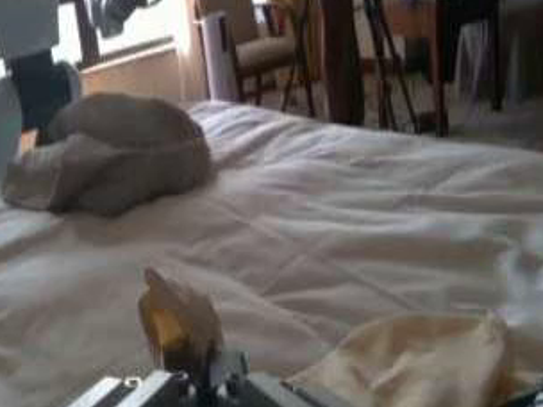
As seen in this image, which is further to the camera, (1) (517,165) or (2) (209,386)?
(1) (517,165)

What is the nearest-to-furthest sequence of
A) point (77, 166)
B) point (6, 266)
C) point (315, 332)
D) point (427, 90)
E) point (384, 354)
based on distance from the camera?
1. point (384, 354)
2. point (315, 332)
3. point (6, 266)
4. point (77, 166)
5. point (427, 90)

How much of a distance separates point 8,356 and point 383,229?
46.9 cm

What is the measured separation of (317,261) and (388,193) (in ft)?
0.634

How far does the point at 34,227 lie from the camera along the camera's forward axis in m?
1.017

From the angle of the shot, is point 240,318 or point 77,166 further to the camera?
point 77,166

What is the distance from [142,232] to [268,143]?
0.374 m

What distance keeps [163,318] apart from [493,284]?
1.662 feet

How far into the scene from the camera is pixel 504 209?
780mm

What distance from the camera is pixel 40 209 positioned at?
111.4 cm

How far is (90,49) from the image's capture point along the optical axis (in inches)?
176.71

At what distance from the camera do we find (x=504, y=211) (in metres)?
0.779

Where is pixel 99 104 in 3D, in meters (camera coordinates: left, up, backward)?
(0.392, 0.170, -1.271)

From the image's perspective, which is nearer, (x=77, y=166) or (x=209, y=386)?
(x=209, y=386)

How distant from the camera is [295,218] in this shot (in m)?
0.838

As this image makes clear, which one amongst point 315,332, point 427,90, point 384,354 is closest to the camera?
point 384,354

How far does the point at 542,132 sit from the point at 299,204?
8.873 feet

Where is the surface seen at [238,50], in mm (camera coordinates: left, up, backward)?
(244, 817, -4112)

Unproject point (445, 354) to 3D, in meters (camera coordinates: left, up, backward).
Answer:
(-0.136, -0.090, -0.500)

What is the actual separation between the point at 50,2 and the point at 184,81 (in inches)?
121.92

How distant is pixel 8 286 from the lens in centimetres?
78.7

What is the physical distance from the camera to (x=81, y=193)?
42.24 inches

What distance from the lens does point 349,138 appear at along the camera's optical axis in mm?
1104
